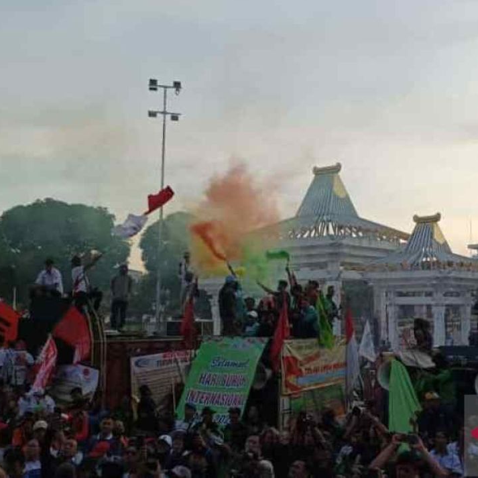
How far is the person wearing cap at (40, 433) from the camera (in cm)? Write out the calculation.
Edge pixels: (44, 419), (36, 440)
Actual size: about 25.3 cm
Size in pixels = sqrt((44 - 36)^2 + (440 - 419)^2) = 22 px
Focal length: about 780 px
Depth = focal length * actual size / size in pixels = 780 * 25.3 / 22 = 897.0 cm
